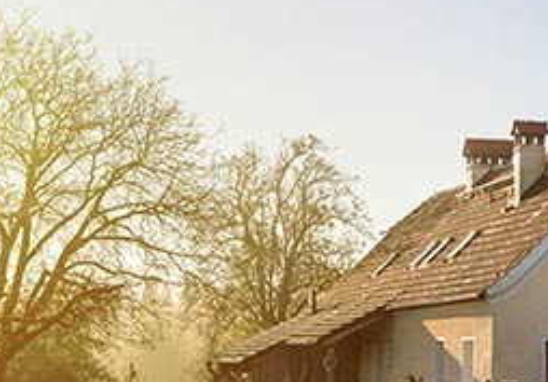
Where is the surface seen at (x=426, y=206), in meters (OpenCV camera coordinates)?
(5.84, 0.58, 40.46)

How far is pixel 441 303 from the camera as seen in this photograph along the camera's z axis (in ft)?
84.7

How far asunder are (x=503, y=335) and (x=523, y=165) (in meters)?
6.59

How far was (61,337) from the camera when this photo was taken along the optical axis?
40.3m

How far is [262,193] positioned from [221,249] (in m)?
16.4

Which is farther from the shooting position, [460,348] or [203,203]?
[203,203]

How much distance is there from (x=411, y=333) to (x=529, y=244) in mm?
5744

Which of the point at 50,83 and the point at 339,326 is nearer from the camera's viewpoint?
the point at 339,326

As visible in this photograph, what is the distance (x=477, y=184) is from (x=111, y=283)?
1242 cm

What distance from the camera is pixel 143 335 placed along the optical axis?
3466 centimetres

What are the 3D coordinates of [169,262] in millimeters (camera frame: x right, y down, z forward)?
(-3294, 2286, 34579)

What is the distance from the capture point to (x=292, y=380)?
32.6 m

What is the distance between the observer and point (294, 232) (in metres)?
50.8

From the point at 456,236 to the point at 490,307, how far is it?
714 cm

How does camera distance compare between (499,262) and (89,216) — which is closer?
(499,262)

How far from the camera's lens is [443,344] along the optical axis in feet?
87.5

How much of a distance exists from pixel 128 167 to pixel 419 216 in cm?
1147

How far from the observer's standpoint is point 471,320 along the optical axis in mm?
24876

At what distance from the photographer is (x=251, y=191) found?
167 ft

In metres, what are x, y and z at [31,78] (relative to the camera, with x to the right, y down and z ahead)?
(-7.35, -3.42, 33.87)

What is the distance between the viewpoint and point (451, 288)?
25955 mm
